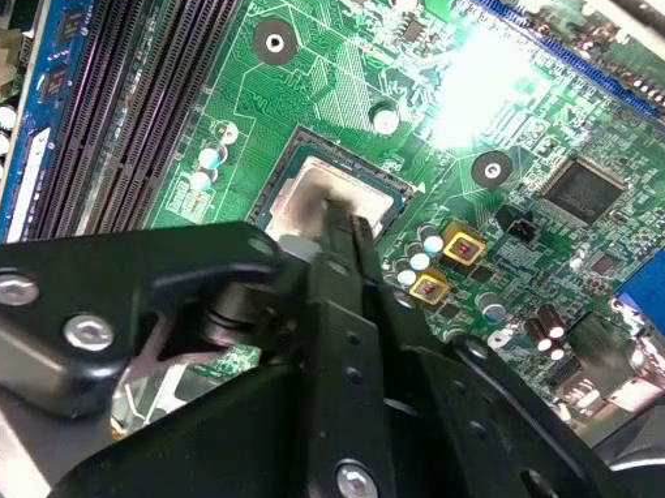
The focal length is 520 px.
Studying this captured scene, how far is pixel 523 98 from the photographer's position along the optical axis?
0.15 metres

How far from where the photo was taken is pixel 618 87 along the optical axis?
141mm

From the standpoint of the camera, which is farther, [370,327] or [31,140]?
[31,140]

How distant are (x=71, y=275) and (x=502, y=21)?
12.6 centimetres

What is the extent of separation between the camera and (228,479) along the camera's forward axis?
0.203 ft

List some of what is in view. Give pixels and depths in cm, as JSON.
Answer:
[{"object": "cpu", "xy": [321, 193], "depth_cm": 16.1}, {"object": "green motherboard", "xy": [313, 52], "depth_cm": 14.5}]

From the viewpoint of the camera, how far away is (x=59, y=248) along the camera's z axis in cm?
8.0

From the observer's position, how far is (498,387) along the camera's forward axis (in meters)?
0.11

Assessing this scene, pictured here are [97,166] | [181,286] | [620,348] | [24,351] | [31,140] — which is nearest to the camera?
[24,351]

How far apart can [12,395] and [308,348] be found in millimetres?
45

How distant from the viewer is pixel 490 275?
18.4 cm

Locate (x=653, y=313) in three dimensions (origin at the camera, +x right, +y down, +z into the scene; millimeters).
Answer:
(104, 21, 172)

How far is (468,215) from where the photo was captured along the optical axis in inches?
6.80

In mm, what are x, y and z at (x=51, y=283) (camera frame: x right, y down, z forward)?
(-41, 5, 73)

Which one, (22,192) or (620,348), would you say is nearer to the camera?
(22,192)

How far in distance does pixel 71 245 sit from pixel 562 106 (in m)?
0.14

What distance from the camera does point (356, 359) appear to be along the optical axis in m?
0.09

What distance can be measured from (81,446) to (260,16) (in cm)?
11.8
